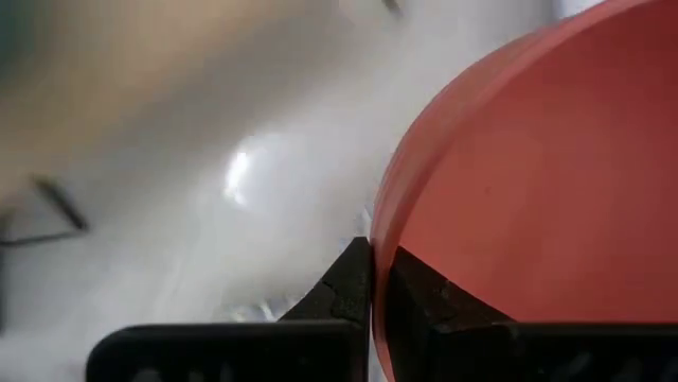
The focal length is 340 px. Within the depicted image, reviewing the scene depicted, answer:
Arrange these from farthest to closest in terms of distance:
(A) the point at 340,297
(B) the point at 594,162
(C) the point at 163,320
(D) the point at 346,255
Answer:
(C) the point at 163,320, (B) the point at 594,162, (D) the point at 346,255, (A) the point at 340,297

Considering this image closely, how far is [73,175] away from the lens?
0.35 meters

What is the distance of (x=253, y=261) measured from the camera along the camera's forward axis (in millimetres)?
360

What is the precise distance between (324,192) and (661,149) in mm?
276

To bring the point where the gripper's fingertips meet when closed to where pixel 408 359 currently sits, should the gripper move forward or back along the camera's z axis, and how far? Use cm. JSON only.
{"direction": "back", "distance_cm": 3.8}

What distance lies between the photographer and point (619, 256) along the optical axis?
0.14 metres

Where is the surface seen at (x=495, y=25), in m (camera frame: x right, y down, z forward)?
(0.173, -0.190, 0.383)

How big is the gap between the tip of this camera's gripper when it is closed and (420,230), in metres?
0.02

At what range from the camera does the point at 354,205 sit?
367 millimetres

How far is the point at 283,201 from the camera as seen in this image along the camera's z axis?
36.3cm

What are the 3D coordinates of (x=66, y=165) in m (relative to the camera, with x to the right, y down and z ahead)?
(-0.285, -0.031, 0.350)

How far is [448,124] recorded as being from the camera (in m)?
0.08

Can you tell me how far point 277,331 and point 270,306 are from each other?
1.142 feet

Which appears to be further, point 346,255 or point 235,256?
point 235,256

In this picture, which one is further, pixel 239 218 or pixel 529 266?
pixel 239 218

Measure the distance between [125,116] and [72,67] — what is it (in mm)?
73

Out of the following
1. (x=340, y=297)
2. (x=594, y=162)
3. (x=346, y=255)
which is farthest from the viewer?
(x=594, y=162)

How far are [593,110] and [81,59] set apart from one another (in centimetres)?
44.2

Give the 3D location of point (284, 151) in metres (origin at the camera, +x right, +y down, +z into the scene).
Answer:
(-0.061, -0.046, 0.365)

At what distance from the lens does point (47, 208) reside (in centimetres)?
34.9

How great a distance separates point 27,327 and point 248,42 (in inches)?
14.60

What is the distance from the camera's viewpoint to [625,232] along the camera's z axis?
139 mm

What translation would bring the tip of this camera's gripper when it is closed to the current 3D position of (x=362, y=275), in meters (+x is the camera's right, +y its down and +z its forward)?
(-0.005, -0.001, -0.032)

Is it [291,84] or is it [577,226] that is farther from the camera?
[291,84]

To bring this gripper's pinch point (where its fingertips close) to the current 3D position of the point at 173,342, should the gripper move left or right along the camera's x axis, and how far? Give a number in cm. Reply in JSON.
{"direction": "left", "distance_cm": 2.7}

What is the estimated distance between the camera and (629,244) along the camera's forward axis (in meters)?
0.14

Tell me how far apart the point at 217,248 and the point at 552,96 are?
1.079ft
